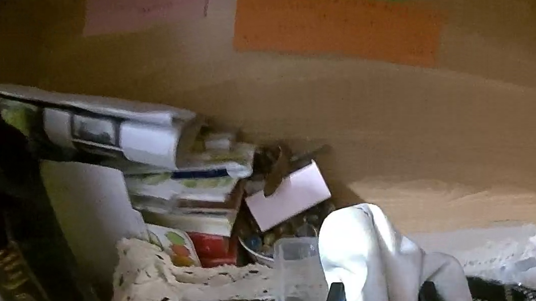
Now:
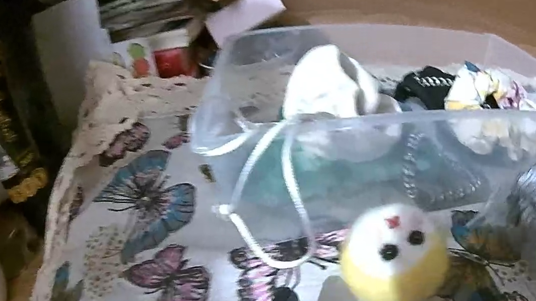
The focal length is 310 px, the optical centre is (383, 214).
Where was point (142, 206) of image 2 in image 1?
out of view
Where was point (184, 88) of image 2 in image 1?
[228, 278]
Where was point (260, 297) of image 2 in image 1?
out of view
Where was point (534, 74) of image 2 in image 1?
out of view
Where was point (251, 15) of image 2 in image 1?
[295, 201]
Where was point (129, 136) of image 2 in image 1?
out of view
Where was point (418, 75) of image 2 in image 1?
hidden
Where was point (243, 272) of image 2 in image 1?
out of view
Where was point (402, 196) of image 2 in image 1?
out of view
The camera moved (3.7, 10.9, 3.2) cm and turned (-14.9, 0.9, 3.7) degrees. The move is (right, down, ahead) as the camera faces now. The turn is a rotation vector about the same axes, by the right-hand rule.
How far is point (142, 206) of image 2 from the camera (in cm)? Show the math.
Same point in image 1: out of view, so can't triangulate
Depth by eye ~ 16.0 cm
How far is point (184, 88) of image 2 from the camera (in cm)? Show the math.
Same point in image 1: (228, 278)
Lens distortion: too large to triangulate
Depth by eye ~ 21.0 cm
